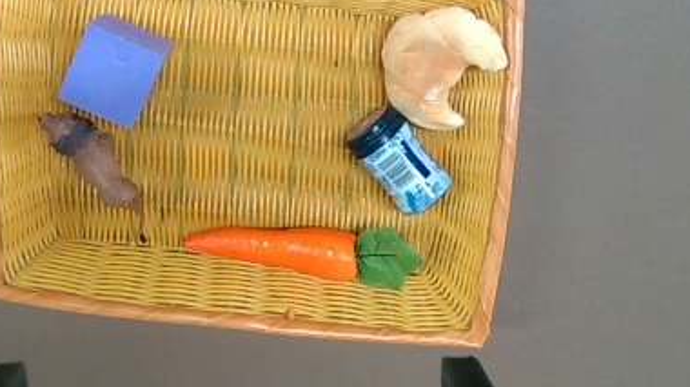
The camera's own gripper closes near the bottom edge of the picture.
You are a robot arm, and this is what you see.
whats the distance to the orange toy carrot at 280,249 from the gripper fingers
Measure in metres. Roughly is fine.
Around 0.41 m, I'd say.
gripper has to go left to reach the purple cube at 113,68?
yes
how far do I still have to push forward to be even with the purple cube at 113,68
Measure in metres. Roughly is fine.
Around 0.36 m forward.
Please tell me how far I should go up or down in the gripper's frame to center on the purple cube at 113,68. Measure in metres. Roughly is fine.
0.05 m up in the tool frame.
